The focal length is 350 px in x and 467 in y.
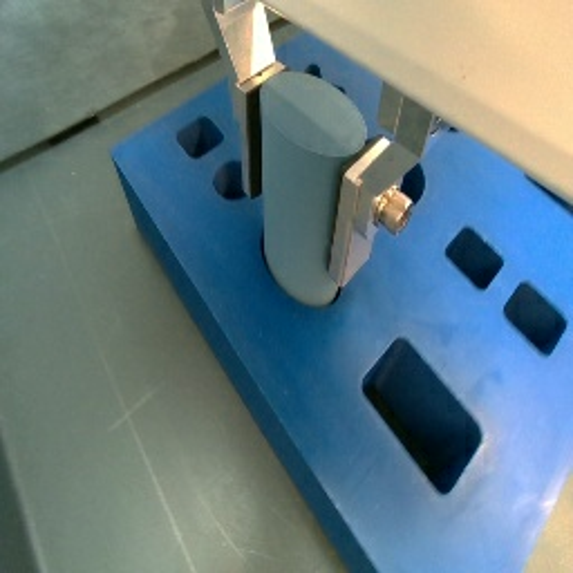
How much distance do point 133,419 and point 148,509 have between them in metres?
0.035

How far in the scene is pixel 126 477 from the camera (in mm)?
168

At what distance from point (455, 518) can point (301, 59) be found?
212 mm

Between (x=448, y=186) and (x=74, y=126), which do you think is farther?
(x=74, y=126)

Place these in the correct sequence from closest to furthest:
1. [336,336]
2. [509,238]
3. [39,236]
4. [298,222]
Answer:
1. [298,222]
2. [336,336]
3. [509,238]
4. [39,236]

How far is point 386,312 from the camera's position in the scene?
5.90 inches

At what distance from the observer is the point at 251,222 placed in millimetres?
173

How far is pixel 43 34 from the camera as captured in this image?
248 millimetres

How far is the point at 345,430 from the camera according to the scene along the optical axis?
5.16 inches

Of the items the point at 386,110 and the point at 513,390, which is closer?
the point at 386,110

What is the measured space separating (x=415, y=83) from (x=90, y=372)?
18.8 cm

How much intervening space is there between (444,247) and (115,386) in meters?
0.176

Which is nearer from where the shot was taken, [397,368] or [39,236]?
[397,368]

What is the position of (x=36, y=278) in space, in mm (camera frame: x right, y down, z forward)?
(-149, -5, 213)

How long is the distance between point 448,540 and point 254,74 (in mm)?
138

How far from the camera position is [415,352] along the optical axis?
14.6 cm

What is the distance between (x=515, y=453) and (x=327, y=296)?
3.21 inches

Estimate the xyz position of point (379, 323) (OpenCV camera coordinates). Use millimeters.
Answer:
(42, 11, 148)

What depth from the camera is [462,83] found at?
6.2 cm

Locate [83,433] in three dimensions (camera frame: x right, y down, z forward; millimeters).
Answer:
(-99, 55, 176)

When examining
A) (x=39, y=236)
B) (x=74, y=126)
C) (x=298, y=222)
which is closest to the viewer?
(x=298, y=222)

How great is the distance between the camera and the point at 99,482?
0.167 m

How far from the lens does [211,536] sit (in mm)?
159
